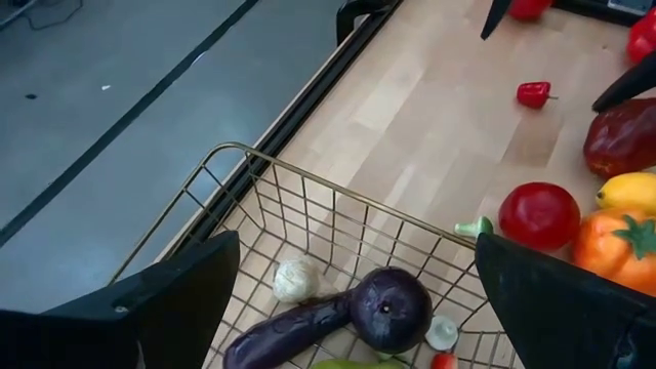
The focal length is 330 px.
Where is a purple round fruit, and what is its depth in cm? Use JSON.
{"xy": [391, 298], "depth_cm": 26.4}
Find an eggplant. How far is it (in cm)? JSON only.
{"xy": [279, 337], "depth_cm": 28.8}
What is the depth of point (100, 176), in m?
1.462
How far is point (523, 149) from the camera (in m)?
0.403
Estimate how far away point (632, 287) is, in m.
0.285
